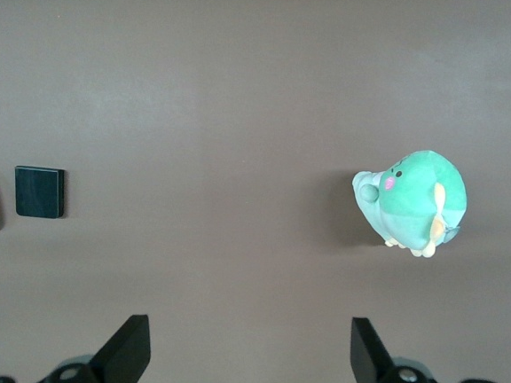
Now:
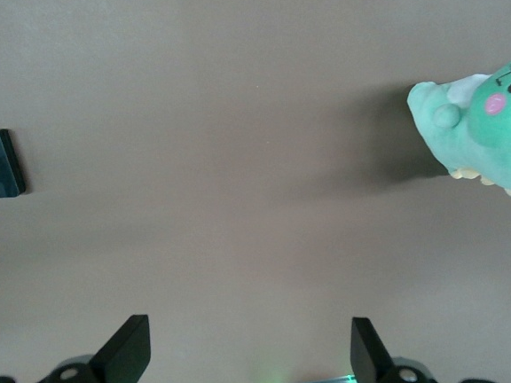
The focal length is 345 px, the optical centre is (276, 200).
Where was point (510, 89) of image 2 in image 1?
[397, 175]
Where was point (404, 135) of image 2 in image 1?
[350, 209]
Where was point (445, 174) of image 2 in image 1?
[383, 243]
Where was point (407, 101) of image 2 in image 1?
[352, 184]
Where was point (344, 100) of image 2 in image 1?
[306, 178]
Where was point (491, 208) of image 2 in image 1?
[425, 279]
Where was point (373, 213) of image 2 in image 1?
[326, 270]
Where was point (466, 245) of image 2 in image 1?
[406, 310]
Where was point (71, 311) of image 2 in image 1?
[67, 323]
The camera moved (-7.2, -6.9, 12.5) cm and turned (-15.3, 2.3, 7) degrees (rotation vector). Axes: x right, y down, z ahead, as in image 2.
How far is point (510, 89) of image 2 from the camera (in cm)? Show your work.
In image 1: (397, 175)
Lens distortion: small
With the camera's turn undone = (397, 175) rotated by (15.3, -2.3, -7) degrees = (379, 65)
Parallax in x = 379 - 510 = -131 px
Pixels from centre = 379 - 276 = 103 px
Depth = (focal length · move right - pixels from centre · move ahead) / parallax = (345 · (-7.2) - 103 · 12.5) / (-131) = (-2484 - 1287.5) / (-131) = -3771.5 / (-131) = 28.8 cm
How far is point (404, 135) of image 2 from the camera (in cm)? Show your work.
In image 1: (350, 209)
Lens distortion: small
With the camera's turn undone = (350, 209) rotated by (15.3, -2.3, -7) degrees = (333, 107)
Parallax in x = 333 - 404 = -71 px
Pixels from centre = 333 - 276 = 57 px
Depth = (focal length · move right - pixels from centre · move ahead) / parallax = (345 · (-7.2) - 57 · 12.5) / (-71) = (-2484 - 712.5) / (-71) = -3196.5 / (-71) = 45.0 cm
